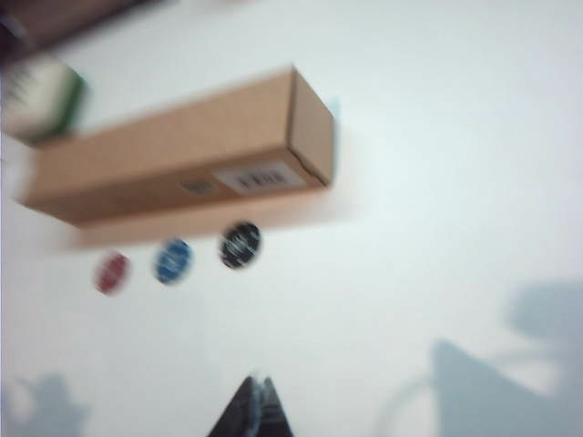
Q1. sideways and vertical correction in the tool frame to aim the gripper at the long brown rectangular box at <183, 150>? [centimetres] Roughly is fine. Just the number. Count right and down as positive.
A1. [-8, 3]

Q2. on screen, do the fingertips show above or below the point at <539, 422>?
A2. above

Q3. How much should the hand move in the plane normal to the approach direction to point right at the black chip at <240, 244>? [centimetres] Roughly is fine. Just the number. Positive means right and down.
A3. [-4, 10]

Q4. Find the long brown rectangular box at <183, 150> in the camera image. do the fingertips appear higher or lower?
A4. lower

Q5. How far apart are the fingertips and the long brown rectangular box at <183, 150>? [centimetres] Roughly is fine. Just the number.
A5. 23

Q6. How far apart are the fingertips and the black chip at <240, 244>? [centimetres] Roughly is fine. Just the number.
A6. 23

